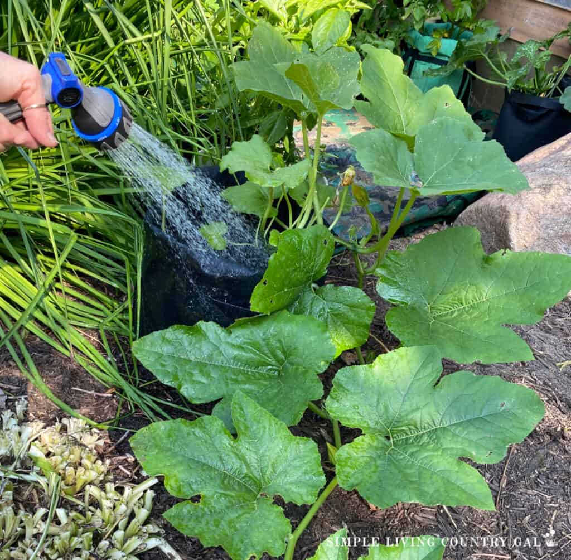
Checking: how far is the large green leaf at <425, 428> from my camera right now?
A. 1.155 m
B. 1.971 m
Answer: A.
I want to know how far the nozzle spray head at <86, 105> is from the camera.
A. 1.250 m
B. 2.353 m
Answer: A.
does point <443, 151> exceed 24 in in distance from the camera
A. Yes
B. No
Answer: A.
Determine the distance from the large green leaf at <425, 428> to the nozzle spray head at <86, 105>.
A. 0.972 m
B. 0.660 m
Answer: B.
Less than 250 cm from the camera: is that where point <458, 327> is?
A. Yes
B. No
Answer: A.
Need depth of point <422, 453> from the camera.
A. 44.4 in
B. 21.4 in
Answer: A.
